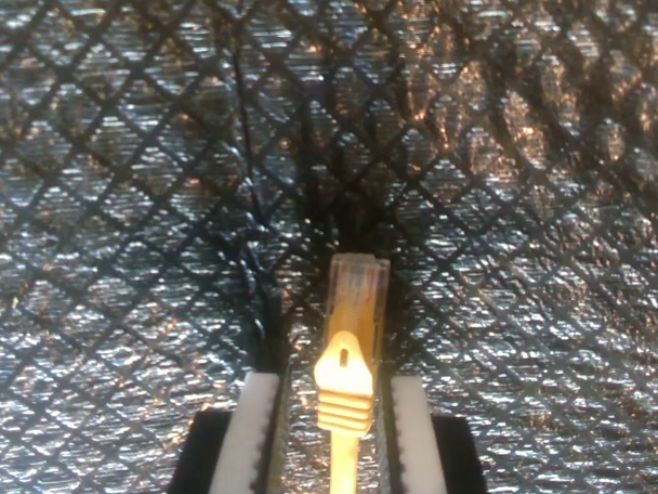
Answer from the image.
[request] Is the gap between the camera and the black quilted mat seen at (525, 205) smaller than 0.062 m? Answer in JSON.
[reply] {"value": false}
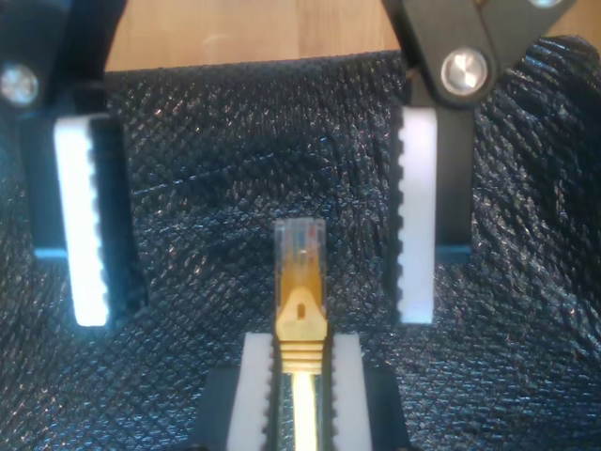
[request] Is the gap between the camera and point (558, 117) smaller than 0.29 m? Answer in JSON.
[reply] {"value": false}
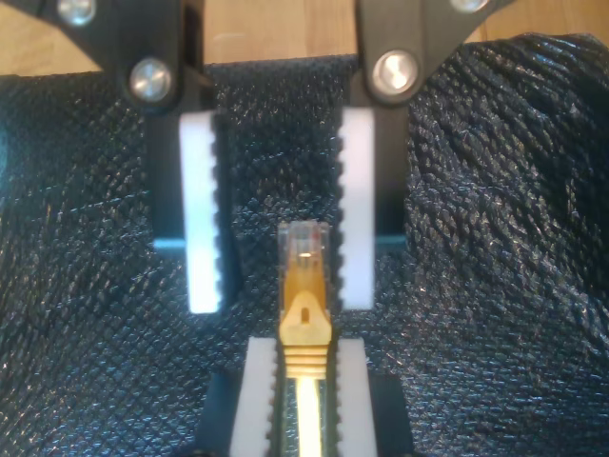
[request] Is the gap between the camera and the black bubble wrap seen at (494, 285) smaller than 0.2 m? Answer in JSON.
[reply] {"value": false}
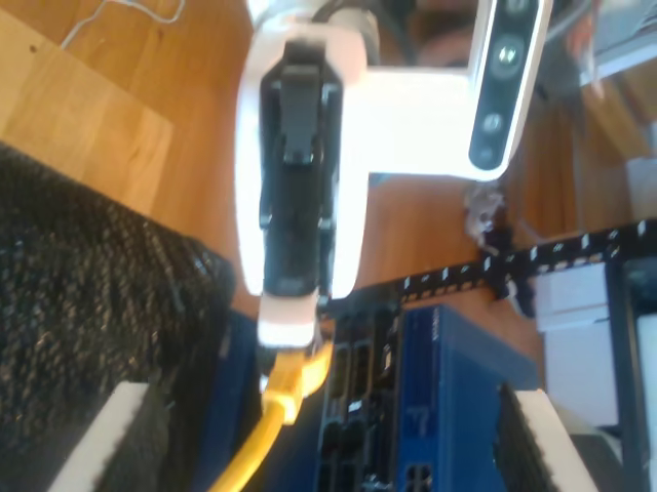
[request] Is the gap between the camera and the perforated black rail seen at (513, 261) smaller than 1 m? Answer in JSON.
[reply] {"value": true}
